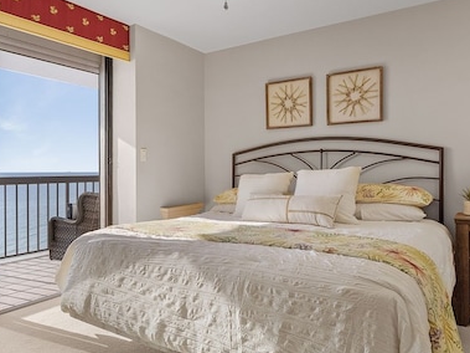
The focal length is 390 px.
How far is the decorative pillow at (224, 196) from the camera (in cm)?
387.3
